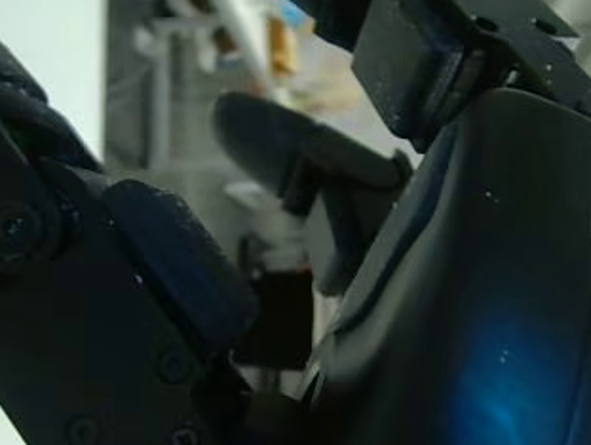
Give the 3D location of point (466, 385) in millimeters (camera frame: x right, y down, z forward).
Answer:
(17, 16, 56)

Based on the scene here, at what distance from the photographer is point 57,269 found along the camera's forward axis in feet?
0.234

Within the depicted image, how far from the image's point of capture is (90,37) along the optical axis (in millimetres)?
586

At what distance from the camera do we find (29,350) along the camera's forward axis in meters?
0.071

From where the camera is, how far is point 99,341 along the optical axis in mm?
70

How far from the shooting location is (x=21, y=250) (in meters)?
0.070

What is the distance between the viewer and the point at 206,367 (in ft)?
0.234

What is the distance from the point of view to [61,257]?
71mm

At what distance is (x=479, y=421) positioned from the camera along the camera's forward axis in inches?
2.14

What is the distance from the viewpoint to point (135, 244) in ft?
0.244

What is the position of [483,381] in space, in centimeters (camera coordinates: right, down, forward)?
(1.8, 1.6, 5.6)
